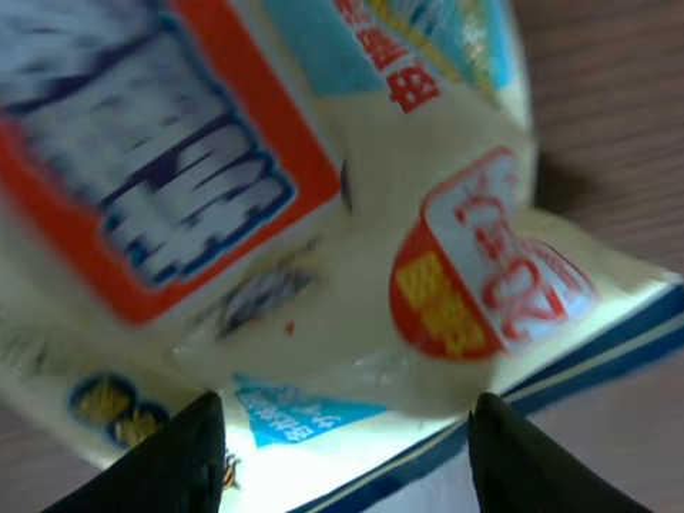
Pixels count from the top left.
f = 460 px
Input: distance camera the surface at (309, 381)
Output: 0.089 m or so.
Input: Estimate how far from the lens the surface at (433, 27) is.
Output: Roughly 0.084 m from the viewpoint.
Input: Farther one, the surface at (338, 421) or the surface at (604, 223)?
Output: The farther one is the surface at (604, 223).
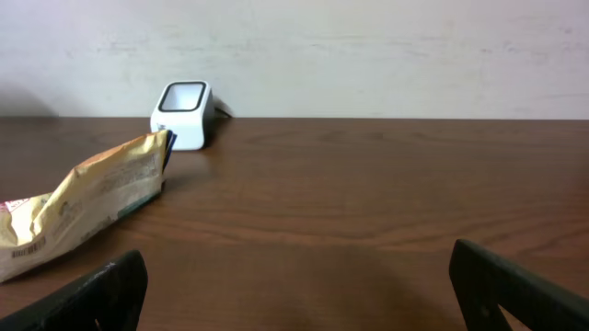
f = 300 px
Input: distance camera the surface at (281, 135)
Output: 0.542 m or so.
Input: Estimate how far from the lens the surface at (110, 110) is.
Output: Roughly 0.646 m from the viewpoint.
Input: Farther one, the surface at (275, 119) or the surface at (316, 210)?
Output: The farther one is the surface at (275, 119).
